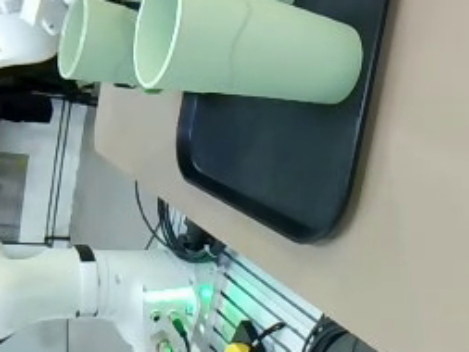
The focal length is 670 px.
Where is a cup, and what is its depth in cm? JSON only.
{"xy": [210, 34], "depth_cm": 43.2}
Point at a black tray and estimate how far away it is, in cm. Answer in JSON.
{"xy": [280, 162], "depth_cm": 60.5}
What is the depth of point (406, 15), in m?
0.467
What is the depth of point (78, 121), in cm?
427.9
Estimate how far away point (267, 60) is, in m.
0.466
